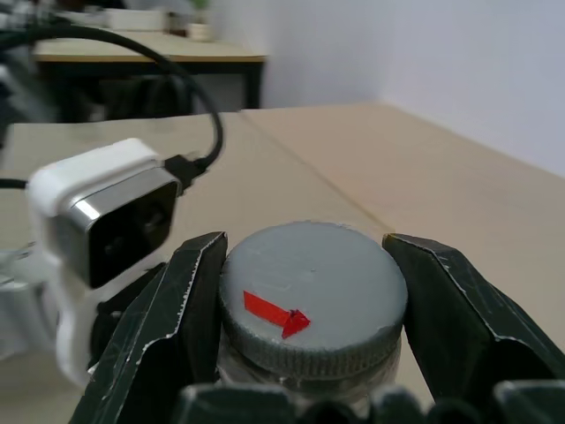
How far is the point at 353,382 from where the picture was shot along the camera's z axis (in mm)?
73

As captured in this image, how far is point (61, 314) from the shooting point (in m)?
0.140

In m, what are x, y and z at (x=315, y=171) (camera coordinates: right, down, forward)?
(0.056, -0.056, 0.523)

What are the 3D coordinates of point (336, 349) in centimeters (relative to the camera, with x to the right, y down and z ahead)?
(1.2, 2.8, 6.9)

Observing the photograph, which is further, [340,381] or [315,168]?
[315,168]

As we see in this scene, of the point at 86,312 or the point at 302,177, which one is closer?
the point at 86,312

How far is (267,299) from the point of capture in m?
0.079

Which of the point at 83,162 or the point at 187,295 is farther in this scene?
the point at 83,162

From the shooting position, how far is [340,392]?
7.2 centimetres

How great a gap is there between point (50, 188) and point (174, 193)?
43mm

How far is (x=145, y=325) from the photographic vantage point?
0.200ft

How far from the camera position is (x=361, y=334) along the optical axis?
71 millimetres

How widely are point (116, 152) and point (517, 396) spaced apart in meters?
0.134

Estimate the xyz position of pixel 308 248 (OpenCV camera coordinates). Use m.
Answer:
(0.008, 0.011, 0.094)

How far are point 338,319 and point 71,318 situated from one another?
116 millimetres

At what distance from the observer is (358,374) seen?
0.073m

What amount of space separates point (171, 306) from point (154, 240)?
9.0 cm

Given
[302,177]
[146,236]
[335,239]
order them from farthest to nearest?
[302,177] > [146,236] > [335,239]

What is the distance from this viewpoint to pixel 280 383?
7.3 centimetres

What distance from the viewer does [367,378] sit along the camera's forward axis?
7.5cm

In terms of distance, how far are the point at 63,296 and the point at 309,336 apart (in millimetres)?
110

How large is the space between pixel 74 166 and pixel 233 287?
77 millimetres

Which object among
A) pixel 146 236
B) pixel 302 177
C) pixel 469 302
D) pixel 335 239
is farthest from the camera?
pixel 302 177
